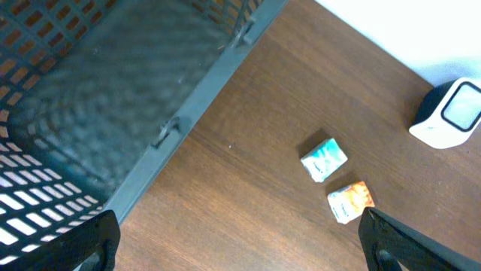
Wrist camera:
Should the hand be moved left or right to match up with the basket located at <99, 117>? left
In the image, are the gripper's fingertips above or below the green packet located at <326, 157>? below
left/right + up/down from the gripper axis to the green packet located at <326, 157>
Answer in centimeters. right by 16.0 cm / down by 16.8 cm
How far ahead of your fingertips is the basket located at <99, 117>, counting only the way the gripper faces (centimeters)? 30.6 cm
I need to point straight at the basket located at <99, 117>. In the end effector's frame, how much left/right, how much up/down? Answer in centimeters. left by 23.8 cm / down by 8.0 cm
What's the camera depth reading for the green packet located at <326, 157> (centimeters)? 46.1 cm
